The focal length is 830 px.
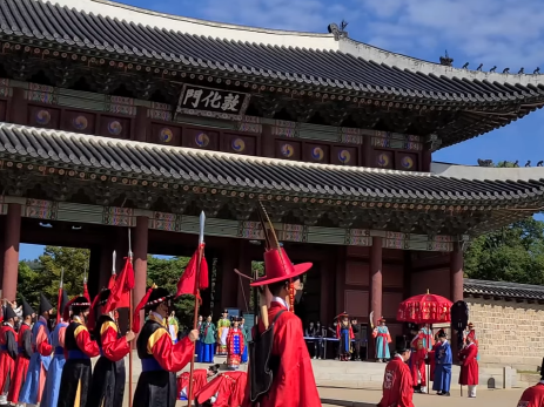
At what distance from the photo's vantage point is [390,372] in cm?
1131

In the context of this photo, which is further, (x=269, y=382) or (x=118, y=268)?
(x=118, y=268)

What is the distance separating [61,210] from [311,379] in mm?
16188

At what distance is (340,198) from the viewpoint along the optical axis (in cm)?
2152

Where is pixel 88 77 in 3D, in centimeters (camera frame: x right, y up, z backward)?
(-487, 334, -2176)

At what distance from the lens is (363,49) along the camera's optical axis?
93.2 ft

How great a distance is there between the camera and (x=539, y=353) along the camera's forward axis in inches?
1095

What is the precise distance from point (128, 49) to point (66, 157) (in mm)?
3567

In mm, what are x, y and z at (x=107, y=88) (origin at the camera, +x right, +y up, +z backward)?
(-4414, 3091, -22014)

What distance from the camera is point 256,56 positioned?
2514 centimetres

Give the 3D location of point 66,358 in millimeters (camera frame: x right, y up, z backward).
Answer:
(-2559, -1930, -10190)

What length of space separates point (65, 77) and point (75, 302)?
12.8 m

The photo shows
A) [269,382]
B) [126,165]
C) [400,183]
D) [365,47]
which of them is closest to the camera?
[269,382]

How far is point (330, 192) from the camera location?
70.1ft

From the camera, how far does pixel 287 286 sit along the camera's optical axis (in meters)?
6.08

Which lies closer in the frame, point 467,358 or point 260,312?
point 260,312

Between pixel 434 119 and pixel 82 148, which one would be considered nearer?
pixel 82 148

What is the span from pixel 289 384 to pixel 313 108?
61.4ft

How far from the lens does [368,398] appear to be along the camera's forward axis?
1716cm

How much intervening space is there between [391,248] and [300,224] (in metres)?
2.94

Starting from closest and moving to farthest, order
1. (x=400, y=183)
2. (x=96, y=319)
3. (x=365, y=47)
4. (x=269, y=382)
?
(x=269, y=382), (x=96, y=319), (x=400, y=183), (x=365, y=47)

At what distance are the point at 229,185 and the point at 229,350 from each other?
4.30m

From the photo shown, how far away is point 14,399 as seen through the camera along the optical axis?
518 inches
